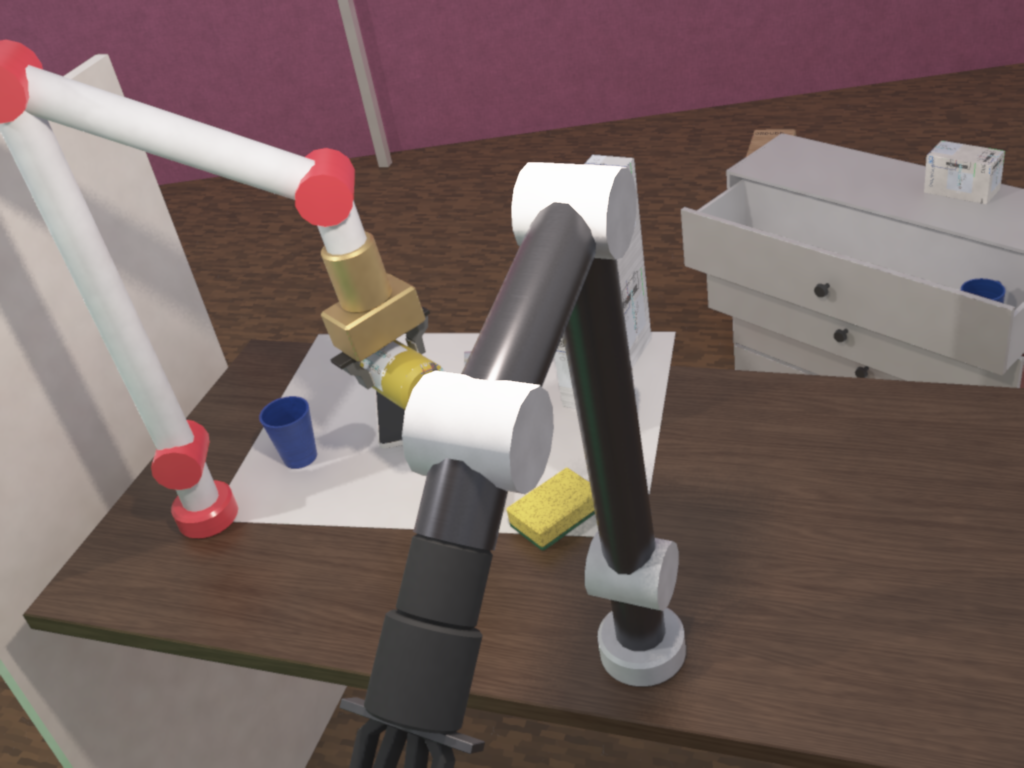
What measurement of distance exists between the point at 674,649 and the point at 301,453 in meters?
0.597

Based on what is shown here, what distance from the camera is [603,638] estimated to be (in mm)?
1123

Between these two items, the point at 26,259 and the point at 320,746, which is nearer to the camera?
the point at 26,259

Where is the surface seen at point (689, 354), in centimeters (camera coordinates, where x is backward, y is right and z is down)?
(-307.2, 49.8, -8.3)

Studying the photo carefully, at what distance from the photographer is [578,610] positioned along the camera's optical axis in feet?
3.950

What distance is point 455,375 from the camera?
69.3cm

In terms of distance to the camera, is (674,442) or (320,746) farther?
(320,746)

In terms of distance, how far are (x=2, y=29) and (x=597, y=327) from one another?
412.8cm

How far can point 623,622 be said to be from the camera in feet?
3.558

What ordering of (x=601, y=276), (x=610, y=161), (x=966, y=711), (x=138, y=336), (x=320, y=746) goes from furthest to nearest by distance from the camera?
1. (x=320, y=746)
2. (x=610, y=161)
3. (x=138, y=336)
4. (x=966, y=711)
5. (x=601, y=276)

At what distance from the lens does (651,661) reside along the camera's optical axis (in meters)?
1.091

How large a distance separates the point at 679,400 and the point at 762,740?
53.2 centimetres

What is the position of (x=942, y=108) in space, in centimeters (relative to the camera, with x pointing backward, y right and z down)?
(-403.4, 158.6, -101.5)

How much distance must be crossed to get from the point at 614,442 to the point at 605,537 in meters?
0.127

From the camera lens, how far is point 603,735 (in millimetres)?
2131

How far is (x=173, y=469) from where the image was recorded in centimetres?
132.9

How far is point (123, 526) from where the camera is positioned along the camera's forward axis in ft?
4.719
